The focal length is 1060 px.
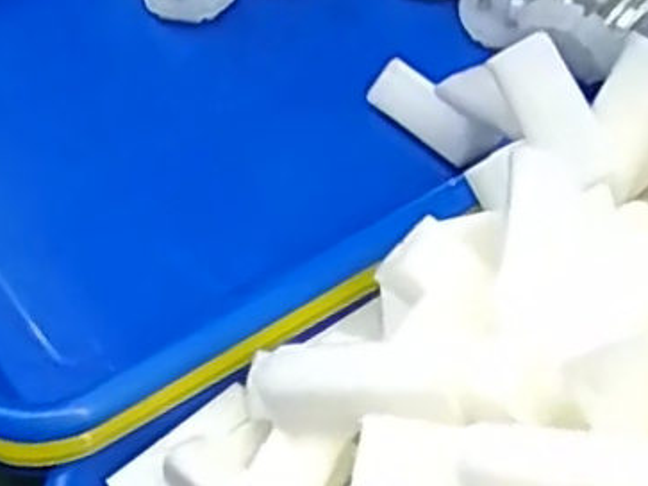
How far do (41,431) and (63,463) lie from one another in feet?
0.036

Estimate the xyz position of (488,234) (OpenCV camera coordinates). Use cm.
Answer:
(4.0, -0.2, 27.1)

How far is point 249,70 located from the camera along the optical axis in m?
0.421

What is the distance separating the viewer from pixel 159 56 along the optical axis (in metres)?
0.423

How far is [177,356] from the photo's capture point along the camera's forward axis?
0.284 m

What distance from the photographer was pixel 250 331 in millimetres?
292

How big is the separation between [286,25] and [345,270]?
0.161m

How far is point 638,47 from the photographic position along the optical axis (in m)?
0.319

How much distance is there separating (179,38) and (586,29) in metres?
0.156

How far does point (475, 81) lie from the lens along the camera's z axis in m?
0.356

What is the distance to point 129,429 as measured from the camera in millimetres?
277

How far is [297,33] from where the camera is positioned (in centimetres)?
43.3

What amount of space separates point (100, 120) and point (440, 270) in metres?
0.192

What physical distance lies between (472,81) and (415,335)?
0.130m

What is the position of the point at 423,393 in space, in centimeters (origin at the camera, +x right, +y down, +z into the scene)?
(2.1, 3.2, 23.4)

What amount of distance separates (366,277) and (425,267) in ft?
0.140

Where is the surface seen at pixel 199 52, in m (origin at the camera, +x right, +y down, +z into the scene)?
(-0.050, -0.077, 0.425)

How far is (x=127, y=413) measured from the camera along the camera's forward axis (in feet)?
0.903
